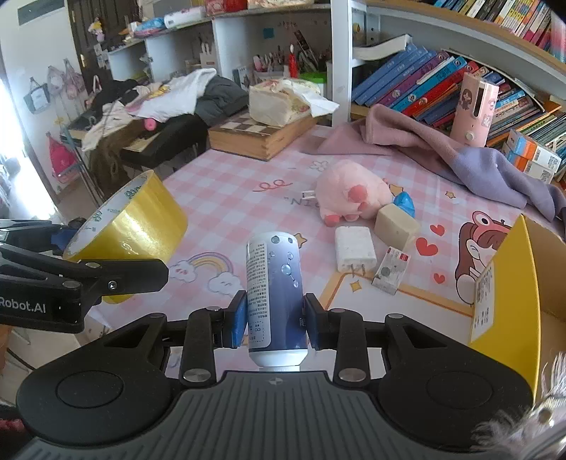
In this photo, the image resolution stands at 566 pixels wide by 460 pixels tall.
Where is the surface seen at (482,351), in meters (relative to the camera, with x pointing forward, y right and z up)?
(0.175, 0.199, -0.111)

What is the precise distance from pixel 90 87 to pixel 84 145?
170.4 cm

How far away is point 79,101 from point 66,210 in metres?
0.991

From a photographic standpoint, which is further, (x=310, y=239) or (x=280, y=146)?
(x=280, y=146)

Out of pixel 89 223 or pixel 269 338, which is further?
pixel 89 223

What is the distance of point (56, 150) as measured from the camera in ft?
5.375

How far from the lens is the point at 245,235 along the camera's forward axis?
35.5 cm

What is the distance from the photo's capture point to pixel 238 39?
699mm

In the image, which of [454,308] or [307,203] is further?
[307,203]

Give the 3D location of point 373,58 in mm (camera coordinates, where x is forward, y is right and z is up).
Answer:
(457, 218, 390)

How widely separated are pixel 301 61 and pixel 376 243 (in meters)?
0.649

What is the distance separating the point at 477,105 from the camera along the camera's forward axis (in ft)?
1.157

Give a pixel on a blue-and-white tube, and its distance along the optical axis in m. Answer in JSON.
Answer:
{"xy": [273, 293], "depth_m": 0.127}

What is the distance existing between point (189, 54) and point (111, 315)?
116.3 centimetres

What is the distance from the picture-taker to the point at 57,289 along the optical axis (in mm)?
70

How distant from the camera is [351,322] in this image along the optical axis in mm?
86

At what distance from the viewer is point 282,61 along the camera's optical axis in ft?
2.415

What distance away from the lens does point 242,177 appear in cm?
45.4
